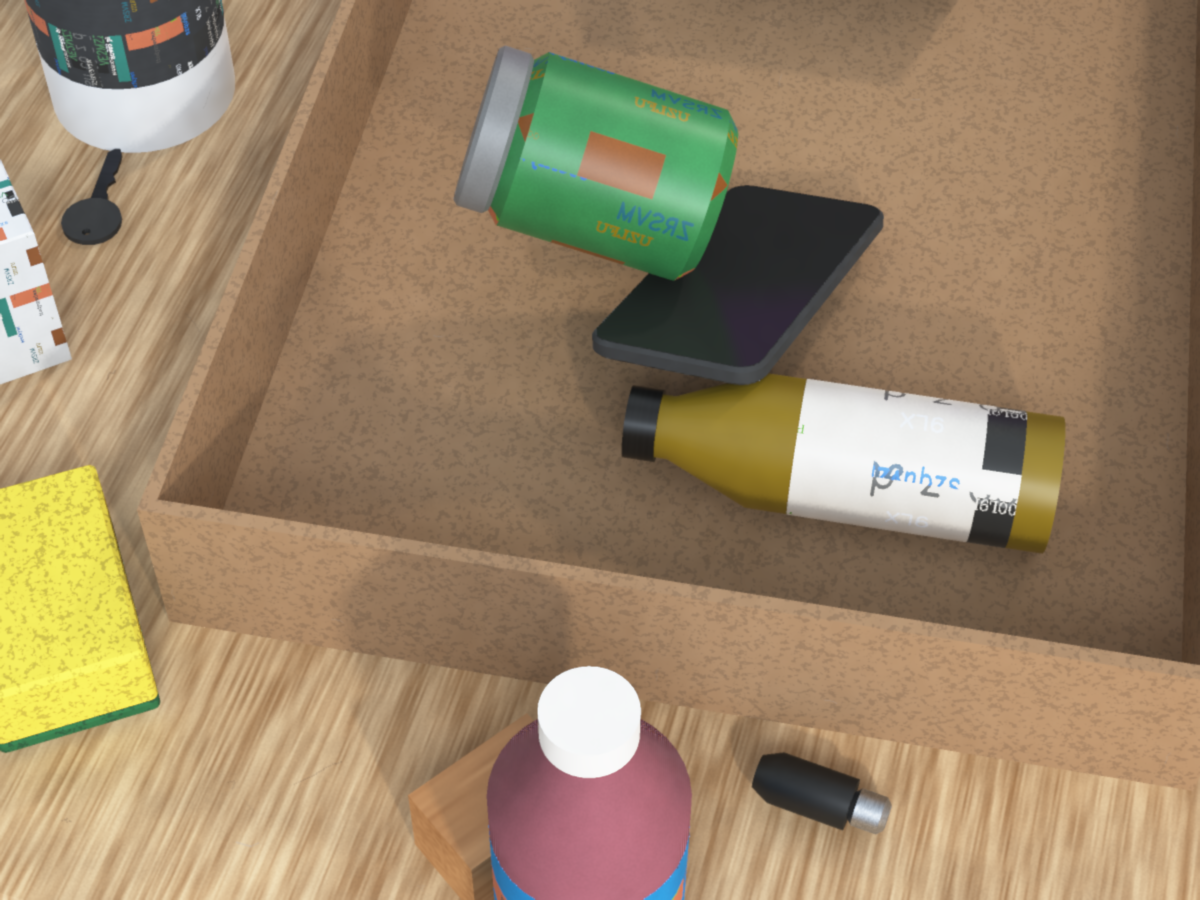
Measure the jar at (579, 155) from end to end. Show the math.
Physical size ≈ 10.4 cm
Opposite edges: (475, 123), (722, 201)
Size in the image = √((722 − 475)² + (201 − 123)²) = 259 px
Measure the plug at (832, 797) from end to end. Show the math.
Physical size ≈ 5.0 cm
Opposite edges: (756, 770), (887, 817)
Size in the image = √((887 − 756)² + (817 − 770)²) = 139 px
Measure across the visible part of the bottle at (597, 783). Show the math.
Physical size ≈ 6.2 cm
Opposite edges: (488, 783), (689, 783)
Size in the image = 689 − 488 = 201 px
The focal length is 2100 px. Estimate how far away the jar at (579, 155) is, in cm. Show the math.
Depth = focal length × physical size / size in the image = 2100 × 10.4 / 259 = 84.3 cm
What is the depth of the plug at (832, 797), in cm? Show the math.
Depth = focal length × physical size / size in the image = 2100 × 5.0 / 139 = 75.5 cm
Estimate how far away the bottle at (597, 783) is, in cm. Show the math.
Depth = focal length × physical size / size in the image = 2100 × 6.2 / 201 = 64.8 cm
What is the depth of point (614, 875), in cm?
63.3
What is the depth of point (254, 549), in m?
0.78
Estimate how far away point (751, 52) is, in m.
1.03
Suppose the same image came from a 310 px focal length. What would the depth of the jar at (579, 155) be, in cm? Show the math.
Depth = focal length × physical size / size in the image = 310 × 10.4 / 259 = 12.4 cm
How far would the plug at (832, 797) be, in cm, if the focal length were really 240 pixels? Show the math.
Depth = focal length × physical size / size in the image = 240 × 5.0 / 139 = 8.6 cm
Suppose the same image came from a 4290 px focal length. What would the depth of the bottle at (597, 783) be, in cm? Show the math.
Depth = focal length × physical size / size in the image = 4290 × 6.2 / 201 = 132.3 cm
